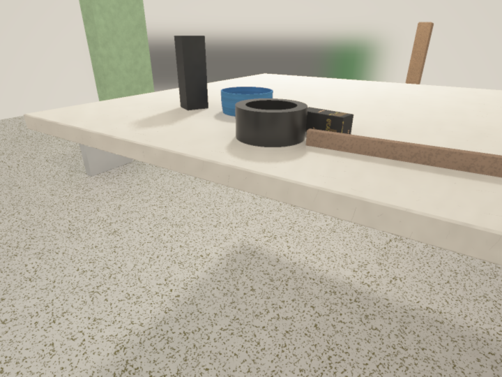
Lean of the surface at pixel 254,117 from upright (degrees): 0
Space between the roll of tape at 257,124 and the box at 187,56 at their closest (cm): 18.7
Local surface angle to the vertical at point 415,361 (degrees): 90
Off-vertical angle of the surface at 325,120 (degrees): 0
